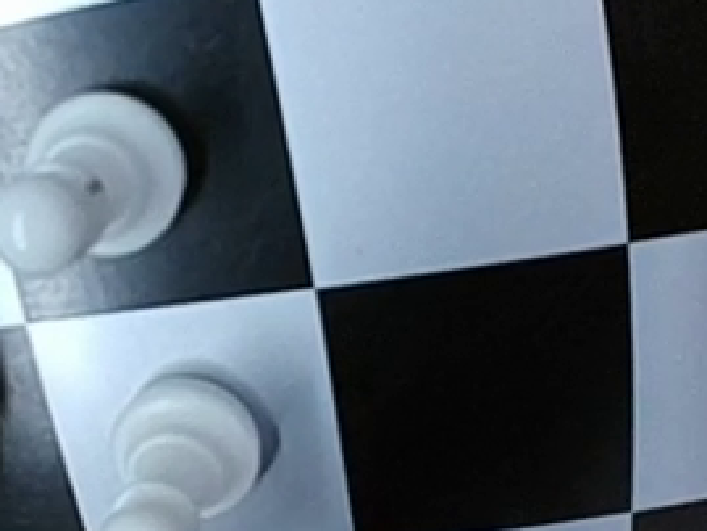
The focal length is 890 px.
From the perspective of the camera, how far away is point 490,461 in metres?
0.094

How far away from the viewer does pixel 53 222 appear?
6.4 cm

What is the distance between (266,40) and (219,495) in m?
0.046

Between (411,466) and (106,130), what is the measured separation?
0.047 meters

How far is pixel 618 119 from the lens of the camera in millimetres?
82

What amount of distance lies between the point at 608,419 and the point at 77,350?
0.057 metres

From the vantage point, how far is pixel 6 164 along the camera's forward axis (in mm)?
85

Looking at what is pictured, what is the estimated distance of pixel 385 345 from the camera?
90mm

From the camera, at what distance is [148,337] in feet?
0.298

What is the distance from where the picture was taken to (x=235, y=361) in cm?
9.1

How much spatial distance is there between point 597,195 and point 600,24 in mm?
16

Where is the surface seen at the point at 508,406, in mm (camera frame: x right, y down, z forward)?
(16, 15, 92)

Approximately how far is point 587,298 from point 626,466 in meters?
0.021

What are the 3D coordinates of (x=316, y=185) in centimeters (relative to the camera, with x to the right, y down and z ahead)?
(-0.4, -0.8, 8.5)

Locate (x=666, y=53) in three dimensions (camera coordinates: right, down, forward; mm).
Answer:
(30, -19, 80)

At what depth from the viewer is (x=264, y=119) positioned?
0.083 metres

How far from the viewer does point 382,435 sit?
0.307 ft

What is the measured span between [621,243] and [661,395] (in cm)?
1.8
